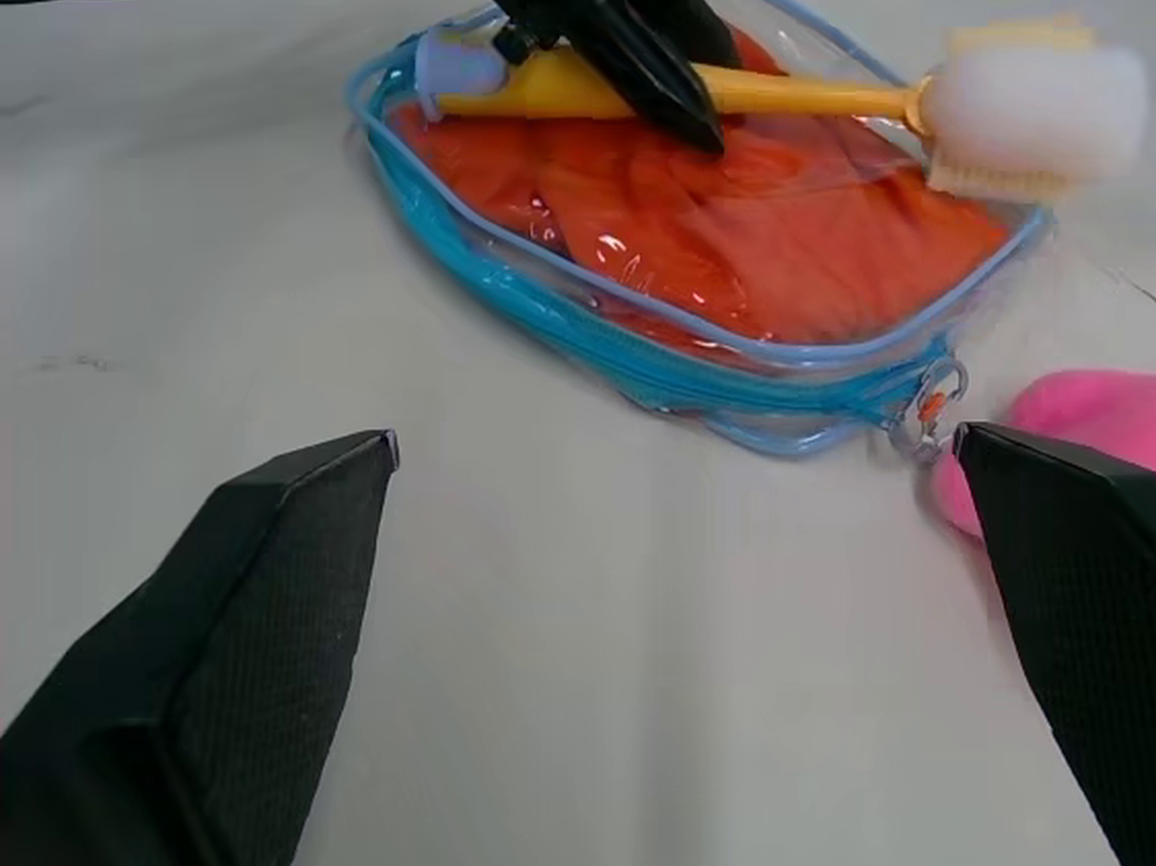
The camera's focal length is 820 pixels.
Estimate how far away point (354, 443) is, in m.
0.09
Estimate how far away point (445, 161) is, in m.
0.28
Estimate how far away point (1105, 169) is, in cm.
27.2
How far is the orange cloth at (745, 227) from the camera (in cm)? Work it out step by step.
Actual size ~ 18.3 cm
Edge pixels: (493, 221), (1005, 235)
Size in pixels = sqrt((1005 - 493)**2 + (235 - 221)**2) = 512 px
Distance from the camera = focal length * actual size / size in pixels = 820 * 18.3 / 512 = 29.3 cm
